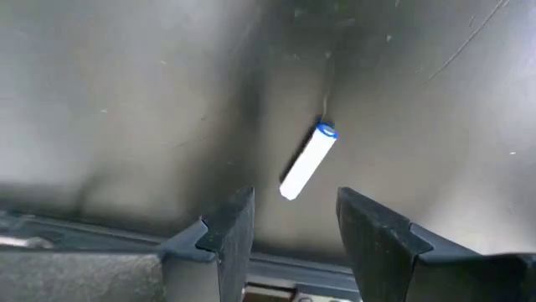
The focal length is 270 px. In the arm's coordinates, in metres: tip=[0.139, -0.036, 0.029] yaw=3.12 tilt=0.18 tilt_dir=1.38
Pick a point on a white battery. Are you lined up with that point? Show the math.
White battery: pixel (324, 137)
Where the gripper would land: (292, 151)
Gap right in the image ≈ 0.016 m
Gap up in the image ≈ 0.010 m
Image right, in the arm's axes = (cos(yaw), sin(yaw)) = (cos(3.12), sin(3.12)) = (-1.000, 0.022)
Image up, in the arm's axes = (-sin(yaw), cos(yaw)) = (-0.022, -1.000)
Move = gap right × image right + gap up × image up = 0.016 × (-1.000, 0.022) + 0.010 × (-0.022, -1.000) = (-0.016, -0.010) m
Goal = tip + move = (0.139, -0.036) + (-0.016, -0.010) = (0.123, -0.046) m
Distance to move = √((-0.016)² + (-0.010)²) = 0.019 m
Lined up (within 0.02 m)? 0.019 < 0.02, so yes
